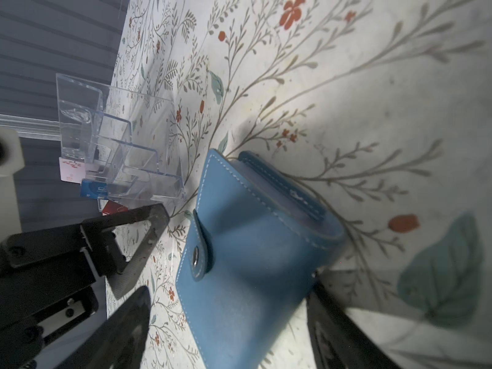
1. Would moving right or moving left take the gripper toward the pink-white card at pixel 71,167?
left
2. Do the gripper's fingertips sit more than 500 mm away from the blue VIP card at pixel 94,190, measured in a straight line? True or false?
false
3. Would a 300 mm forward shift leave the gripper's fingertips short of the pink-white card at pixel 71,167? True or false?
false
